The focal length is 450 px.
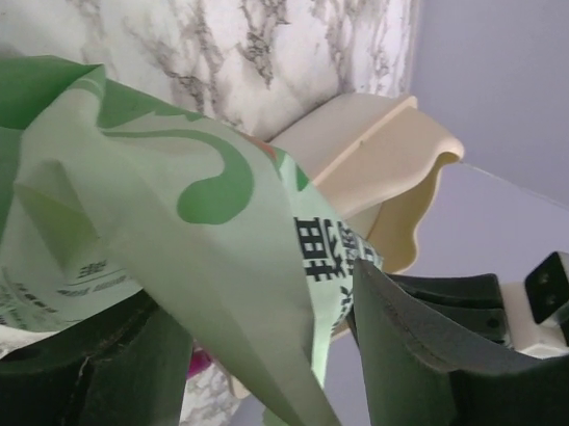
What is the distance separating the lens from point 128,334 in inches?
3.39

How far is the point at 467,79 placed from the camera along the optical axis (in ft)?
2.526

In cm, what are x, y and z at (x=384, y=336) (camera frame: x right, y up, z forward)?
(2.1, -2.6, 9.6)

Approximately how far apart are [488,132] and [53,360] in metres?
0.916

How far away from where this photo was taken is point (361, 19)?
51.3 centimetres

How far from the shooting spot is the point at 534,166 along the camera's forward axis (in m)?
0.865

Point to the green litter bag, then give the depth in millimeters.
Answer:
[164, 216], 102 millimeters

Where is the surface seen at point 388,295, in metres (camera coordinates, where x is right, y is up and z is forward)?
(0.025, -0.020, 0.107)

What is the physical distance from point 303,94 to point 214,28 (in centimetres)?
17.7

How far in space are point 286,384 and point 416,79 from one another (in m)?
0.834

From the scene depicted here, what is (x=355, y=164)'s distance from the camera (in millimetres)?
406

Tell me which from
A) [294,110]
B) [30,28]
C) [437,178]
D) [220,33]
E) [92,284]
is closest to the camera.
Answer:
[92,284]

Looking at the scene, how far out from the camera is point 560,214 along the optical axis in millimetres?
901

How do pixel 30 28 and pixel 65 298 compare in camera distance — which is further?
pixel 30 28

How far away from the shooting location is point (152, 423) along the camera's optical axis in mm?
98

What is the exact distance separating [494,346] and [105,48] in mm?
238

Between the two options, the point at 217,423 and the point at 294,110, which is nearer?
the point at 294,110

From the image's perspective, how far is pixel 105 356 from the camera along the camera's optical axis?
0.074 m
